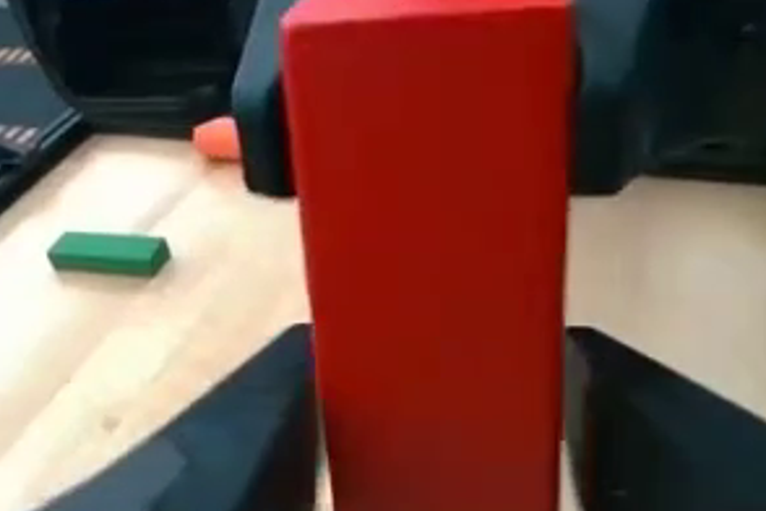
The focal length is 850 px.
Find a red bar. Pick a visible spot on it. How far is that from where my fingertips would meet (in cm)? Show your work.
Where the fingertips would meet: at (441, 377), depth ≈ 11.0 cm
Red bar: at (428, 66), depth ≈ 7.5 cm
Ahead = object depth − fingertip depth = 7.5 − 11.0 = -3.5 cm
Right of the fingertips ≈ -0.4 cm
Down from the fingertips ≈ -3.4 cm
Total distance = √(ahead² + right² + down²) = √((-3.5)² + (-0.4)² + (-3.4)²) = 4.9 cm
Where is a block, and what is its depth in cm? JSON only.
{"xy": [92, 251], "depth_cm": 53.2}
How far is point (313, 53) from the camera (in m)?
0.077
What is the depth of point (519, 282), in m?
0.083
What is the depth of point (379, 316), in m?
0.086
